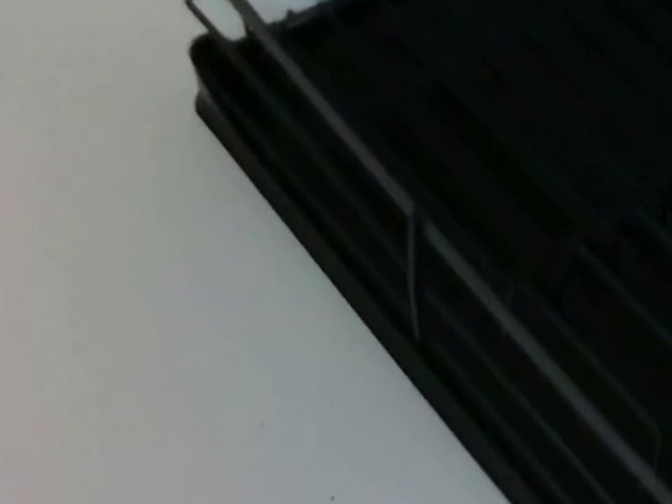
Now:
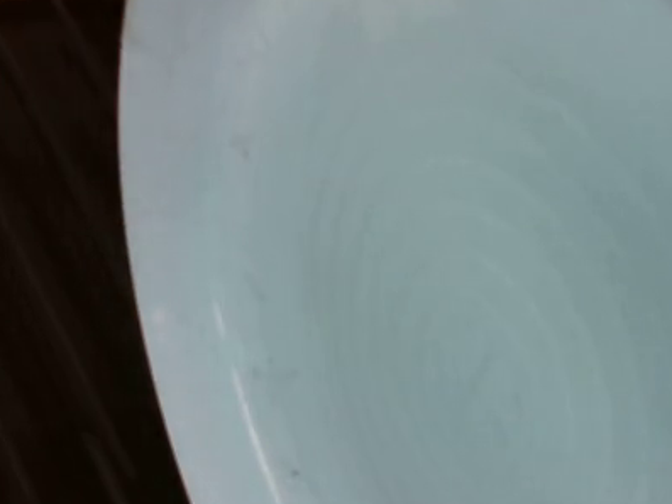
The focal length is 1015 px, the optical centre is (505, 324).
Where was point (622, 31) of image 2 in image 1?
out of view
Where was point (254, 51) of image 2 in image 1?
out of view
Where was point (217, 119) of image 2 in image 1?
out of view
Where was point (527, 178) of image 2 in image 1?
out of view
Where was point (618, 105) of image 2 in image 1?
out of view
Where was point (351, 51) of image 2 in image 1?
out of view
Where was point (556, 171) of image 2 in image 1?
out of view
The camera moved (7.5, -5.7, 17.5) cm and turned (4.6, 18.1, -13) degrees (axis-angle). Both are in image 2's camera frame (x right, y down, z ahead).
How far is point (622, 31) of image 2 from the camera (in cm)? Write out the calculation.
Same point in image 1: out of view, so can't triangulate
Estimated depth ≈ 12.8 cm
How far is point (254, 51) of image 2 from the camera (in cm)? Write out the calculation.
Same point in image 1: out of view, so can't triangulate
Estimated depth ≈ 17.4 cm
